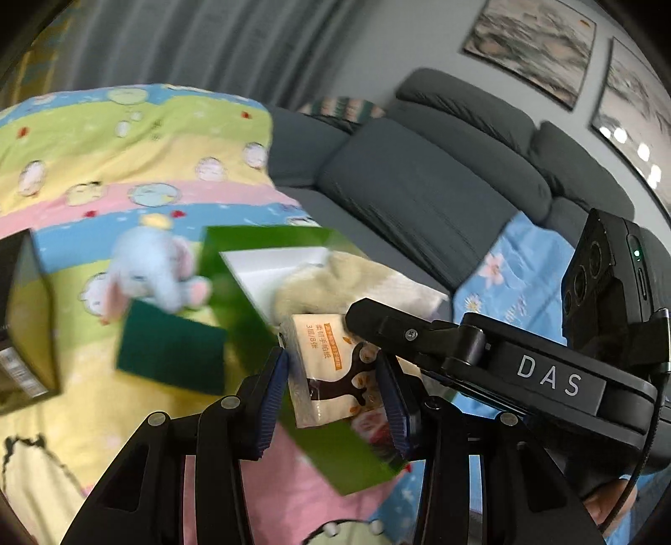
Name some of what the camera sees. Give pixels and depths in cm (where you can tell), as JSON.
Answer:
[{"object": "blue flowered cloth", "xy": [516, 285], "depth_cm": 56.4}, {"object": "green box", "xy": [235, 273]}, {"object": "green sponge", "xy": [167, 356], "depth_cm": 15.4}, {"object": "cream tissue pack", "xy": [325, 369], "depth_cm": 10.6}, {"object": "pale blue elephant plush", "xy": [146, 268], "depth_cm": 15.8}, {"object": "grey sofa", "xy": [419, 176], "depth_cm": 66.9}]

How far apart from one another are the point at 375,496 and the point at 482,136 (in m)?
1.00

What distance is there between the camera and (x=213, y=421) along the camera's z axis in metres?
0.06

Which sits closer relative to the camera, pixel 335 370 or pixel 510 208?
pixel 335 370

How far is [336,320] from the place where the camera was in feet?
0.38

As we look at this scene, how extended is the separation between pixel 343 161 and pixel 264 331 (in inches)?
28.33

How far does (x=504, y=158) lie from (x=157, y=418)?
0.99 meters

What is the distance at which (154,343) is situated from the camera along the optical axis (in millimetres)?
151

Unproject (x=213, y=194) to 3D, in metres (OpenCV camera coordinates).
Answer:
(-0.238, -0.185, 0.453)

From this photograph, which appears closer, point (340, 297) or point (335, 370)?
point (335, 370)

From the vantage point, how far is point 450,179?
65.2 centimetres

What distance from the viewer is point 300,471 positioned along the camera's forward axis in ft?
0.54

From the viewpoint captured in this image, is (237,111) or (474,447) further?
(237,111)

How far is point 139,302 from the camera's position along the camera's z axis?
0.16 m

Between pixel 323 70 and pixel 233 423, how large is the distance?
58.69 inches

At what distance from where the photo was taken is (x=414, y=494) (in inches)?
6.93

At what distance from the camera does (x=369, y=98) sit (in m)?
1.03

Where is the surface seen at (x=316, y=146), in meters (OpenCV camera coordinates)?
(-0.053, -0.464, 0.759)
